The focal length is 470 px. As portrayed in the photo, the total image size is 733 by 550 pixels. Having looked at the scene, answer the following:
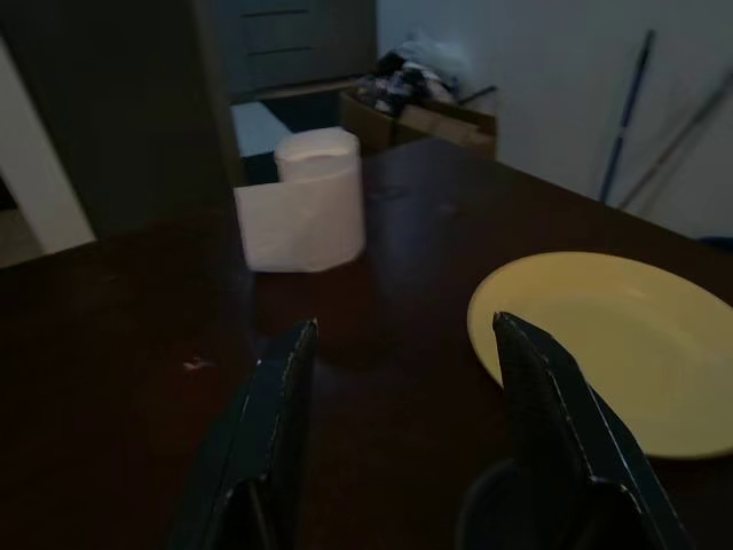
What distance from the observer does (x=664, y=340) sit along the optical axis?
1.186 ft

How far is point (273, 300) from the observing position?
1.397 feet

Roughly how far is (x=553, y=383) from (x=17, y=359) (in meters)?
0.435

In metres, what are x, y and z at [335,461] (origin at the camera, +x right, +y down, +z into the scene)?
(-0.020, 0.118, 0.293)

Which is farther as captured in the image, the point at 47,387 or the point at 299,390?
the point at 47,387

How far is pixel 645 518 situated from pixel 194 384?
1.102 feet

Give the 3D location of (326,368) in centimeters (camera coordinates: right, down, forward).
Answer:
(-3.1, 7.2, 35.7)

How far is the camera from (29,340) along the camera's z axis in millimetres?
393

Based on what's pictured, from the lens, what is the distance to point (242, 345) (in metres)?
0.380

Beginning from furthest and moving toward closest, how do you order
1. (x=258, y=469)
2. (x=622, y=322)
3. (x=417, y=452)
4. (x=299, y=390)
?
(x=622, y=322), (x=417, y=452), (x=299, y=390), (x=258, y=469)

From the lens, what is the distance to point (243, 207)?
1.373 feet

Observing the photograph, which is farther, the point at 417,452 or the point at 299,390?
the point at 417,452

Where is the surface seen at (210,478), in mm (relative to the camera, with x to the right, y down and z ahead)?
(-23, 29, 67)

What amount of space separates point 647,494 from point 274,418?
0.180ft

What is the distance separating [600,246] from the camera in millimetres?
475

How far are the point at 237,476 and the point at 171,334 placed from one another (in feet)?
1.181

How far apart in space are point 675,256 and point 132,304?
1.722 ft

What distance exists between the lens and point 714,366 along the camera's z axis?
0.335m

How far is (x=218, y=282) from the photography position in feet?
1.474

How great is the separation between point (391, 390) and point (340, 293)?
0.121 m

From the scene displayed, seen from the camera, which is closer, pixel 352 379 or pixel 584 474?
pixel 584 474

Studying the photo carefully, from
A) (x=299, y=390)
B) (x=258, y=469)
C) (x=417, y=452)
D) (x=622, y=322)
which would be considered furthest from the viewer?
(x=622, y=322)

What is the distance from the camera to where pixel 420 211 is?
548 mm
